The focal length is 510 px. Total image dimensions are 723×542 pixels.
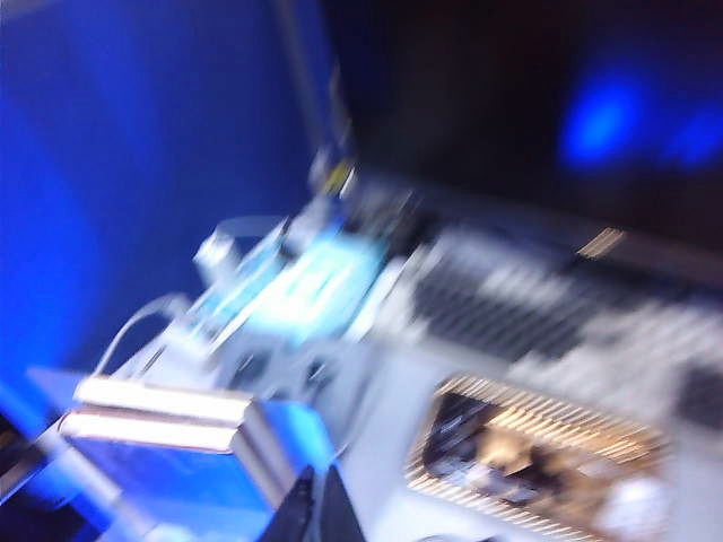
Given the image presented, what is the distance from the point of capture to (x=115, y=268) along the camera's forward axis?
69.7 cm

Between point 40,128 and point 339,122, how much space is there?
1.091 ft

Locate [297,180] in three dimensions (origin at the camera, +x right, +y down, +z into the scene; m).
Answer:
(-0.127, -0.161, 0.927)

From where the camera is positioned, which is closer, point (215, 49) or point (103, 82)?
point (103, 82)

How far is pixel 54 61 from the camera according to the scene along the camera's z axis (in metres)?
0.56

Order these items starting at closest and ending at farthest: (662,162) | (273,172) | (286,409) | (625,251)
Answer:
(286,409), (662,162), (625,251), (273,172)

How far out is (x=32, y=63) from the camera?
54.0 cm

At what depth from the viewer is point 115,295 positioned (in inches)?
27.95

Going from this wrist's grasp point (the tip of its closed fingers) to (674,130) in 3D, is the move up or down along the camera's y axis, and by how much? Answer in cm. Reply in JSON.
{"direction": "up", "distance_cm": 14.8}

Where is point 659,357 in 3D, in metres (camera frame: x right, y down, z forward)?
(0.321, 0.097, 0.569)

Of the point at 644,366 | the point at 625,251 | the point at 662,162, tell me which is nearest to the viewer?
the point at 662,162

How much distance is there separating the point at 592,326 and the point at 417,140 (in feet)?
0.98

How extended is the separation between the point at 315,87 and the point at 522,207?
17.69 inches

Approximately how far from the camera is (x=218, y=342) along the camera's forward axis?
71.6 centimetres

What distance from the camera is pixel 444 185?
0.60 metres

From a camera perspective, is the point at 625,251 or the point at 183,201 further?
the point at 183,201

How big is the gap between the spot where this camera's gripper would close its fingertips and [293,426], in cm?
32.2

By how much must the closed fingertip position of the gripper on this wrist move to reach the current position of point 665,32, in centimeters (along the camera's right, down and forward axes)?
(21.8, -20.4, 26.6)

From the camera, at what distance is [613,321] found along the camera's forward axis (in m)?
0.60

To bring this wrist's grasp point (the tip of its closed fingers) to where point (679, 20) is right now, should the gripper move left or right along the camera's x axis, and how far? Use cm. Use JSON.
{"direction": "right", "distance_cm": 22.2}

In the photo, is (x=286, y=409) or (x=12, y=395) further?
(x=12, y=395)

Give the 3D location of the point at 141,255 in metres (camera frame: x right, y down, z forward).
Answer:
(-0.316, -0.019, 0.721)

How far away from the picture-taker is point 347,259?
2.511 ft

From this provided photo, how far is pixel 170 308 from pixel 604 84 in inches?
24.04

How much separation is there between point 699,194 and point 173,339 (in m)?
0.66

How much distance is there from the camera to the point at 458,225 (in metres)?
0.78

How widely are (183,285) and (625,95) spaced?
64.5cm
